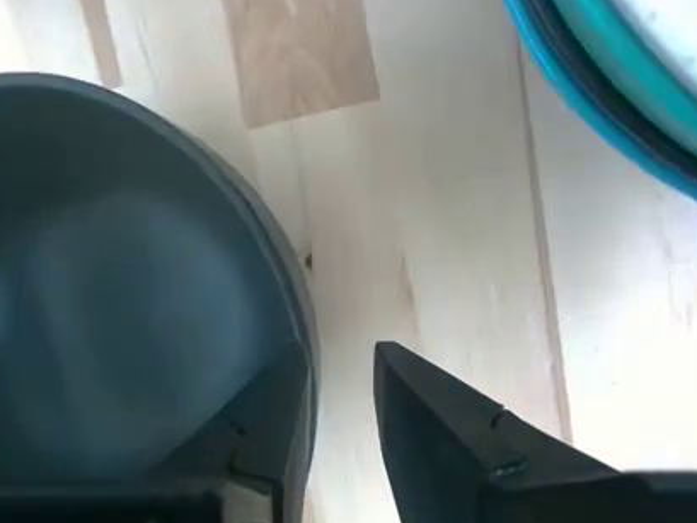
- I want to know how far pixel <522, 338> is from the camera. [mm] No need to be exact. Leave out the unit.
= 185
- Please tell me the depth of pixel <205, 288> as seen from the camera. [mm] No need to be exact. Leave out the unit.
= 176
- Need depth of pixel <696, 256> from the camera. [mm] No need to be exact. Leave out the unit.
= 173
